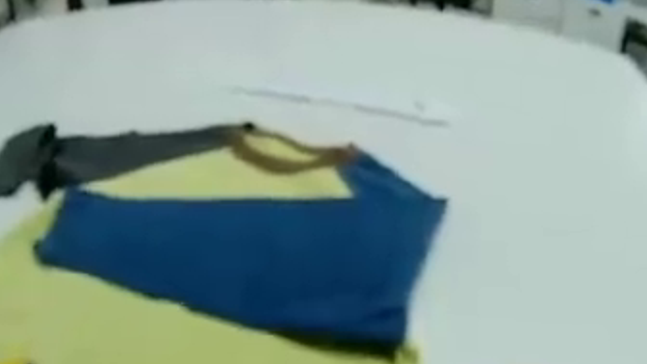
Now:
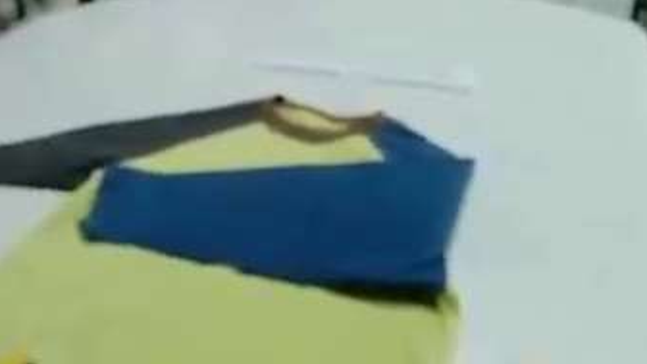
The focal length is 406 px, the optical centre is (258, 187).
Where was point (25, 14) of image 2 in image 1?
[16, 16]
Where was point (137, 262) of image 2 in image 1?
[89, 292]
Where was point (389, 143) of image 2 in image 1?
[358, 178]
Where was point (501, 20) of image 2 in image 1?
[487, 49]
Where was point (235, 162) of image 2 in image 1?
[197, 191]
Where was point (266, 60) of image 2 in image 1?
[241, 83]
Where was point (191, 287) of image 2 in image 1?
[140, 323]
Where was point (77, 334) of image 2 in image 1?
hidden
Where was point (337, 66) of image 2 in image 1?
[313, 92]
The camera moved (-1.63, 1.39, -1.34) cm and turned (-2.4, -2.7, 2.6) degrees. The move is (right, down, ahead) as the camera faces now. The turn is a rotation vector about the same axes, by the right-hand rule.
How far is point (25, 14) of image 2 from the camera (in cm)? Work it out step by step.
In image 1: (16, 16)
Lens distortion: too large to triangulate
Depth by eye: about 501.1 cm
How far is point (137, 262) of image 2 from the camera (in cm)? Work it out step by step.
In image 1: (89, 292)
Lens distortion: too large to triangulate
Depth by eye: about 30.1 cm
